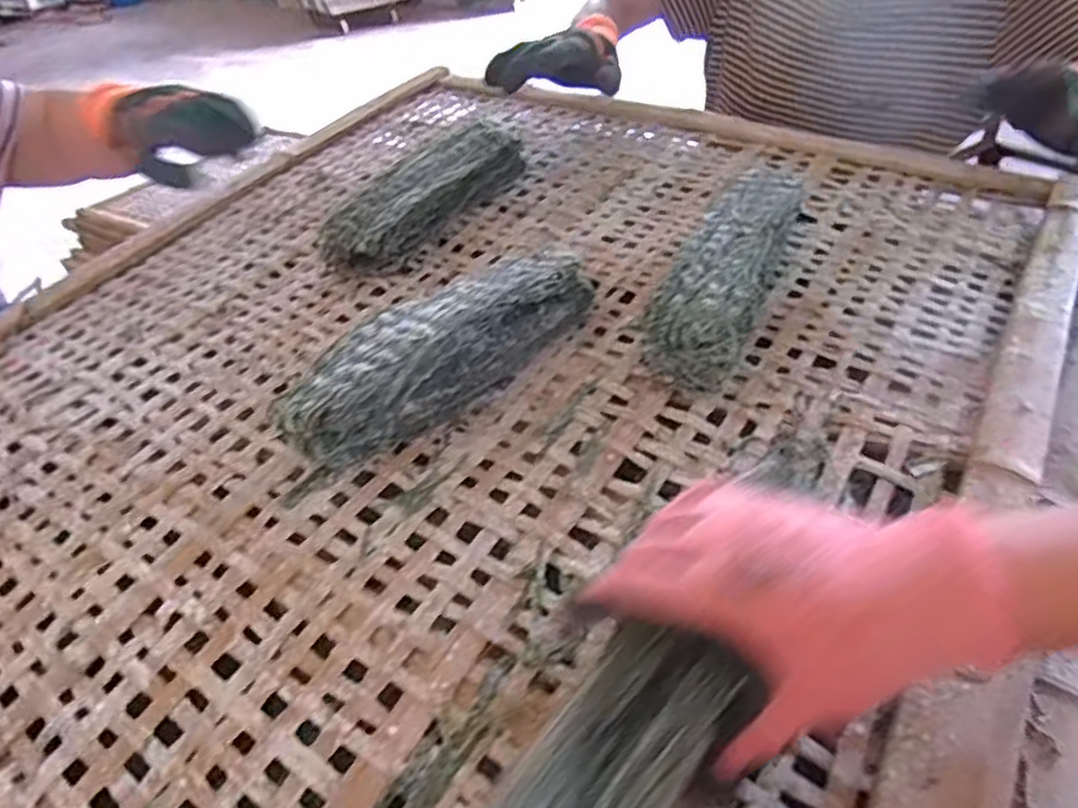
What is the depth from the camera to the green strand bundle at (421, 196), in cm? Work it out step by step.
Edges: (326, 262), (515, 129)
Actual span across the line of sight: about 21.1 cm
Span in the image = sqrt((515 - 326)^2 + (262 - 129)^2) = 231 px
Focal length: about 720 px
Distance from the camera = focal length * actual span / span in the image = 720 * 21.1 / 231 = 65.8 cm
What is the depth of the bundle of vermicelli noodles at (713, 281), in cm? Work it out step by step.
Edges: (775, 171), (675, 384)
Actual span across the line of sight: about 17.8 cm
Span in the image = sqrt((775 - 675)^2 + (384 - 171)^2) = 235 px
Distance from the camera = focal length * actual span / span in the image = 720 * 17.8 / 235 = 54.5 cm
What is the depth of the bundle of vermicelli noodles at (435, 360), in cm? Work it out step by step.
Edges: (279, 430), (593, 284)
Actual span across the line of sight: about 23.4 cm
Span in the image = sqrt((593 - 279)^2 + (430 - 284)^2) = 346 px
Distance from the camera = focal length * actual span / span in the image = 720 * 23.4 / 346 = 48.7 cm
